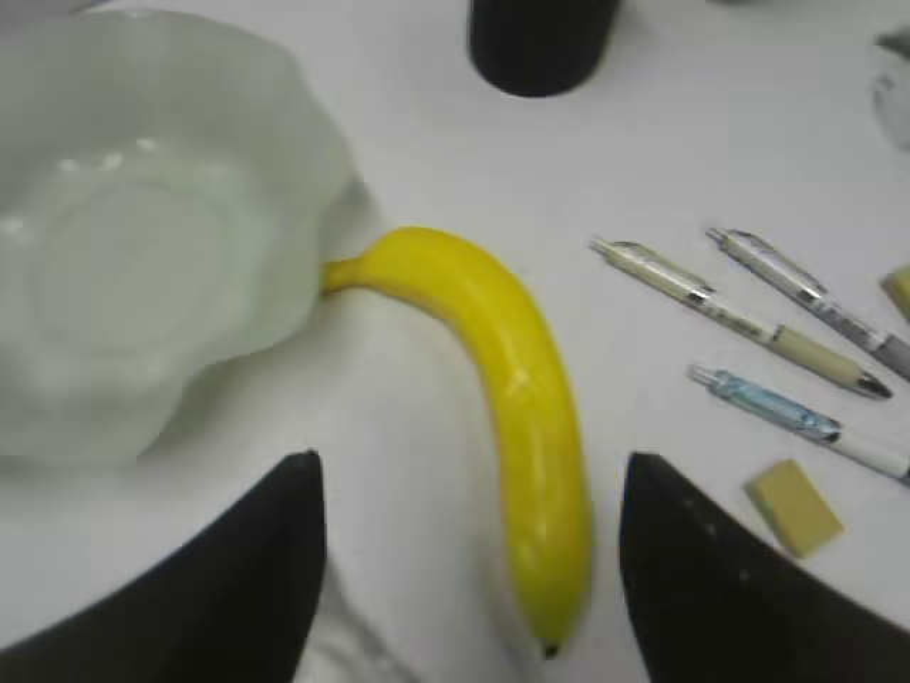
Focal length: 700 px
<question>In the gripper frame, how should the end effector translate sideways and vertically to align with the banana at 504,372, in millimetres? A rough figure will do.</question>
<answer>right: 16, down: 46</answer>
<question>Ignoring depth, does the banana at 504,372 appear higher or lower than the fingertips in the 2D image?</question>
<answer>higher</answer>
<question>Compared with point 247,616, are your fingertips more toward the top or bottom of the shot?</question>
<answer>top</answer>
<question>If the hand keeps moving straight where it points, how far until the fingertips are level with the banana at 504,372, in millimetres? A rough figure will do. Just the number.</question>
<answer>148</answer>
